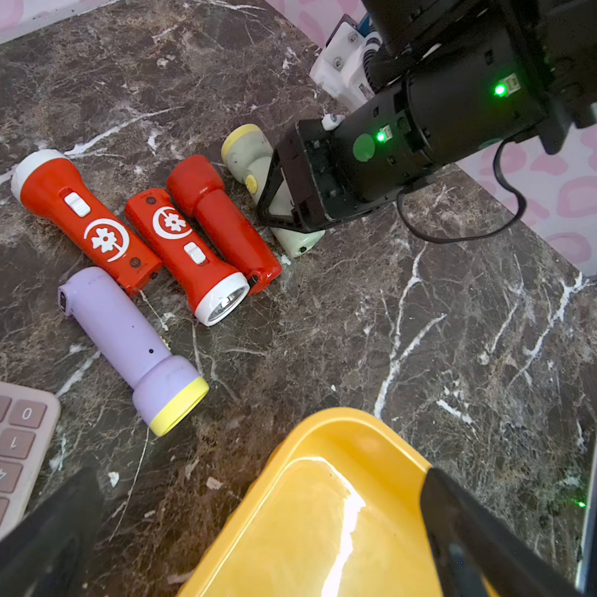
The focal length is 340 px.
Taken left-right from the claw, the red flashlight at column 214, row 285 is located 1.3 in left.
Looking down the gripper's axis, the fingertips are behind the red flashlight at column 214, row 285 by 6.4 in.
To grasp the lilac flashlight at column 170, row 388, the jaws have to slide left.
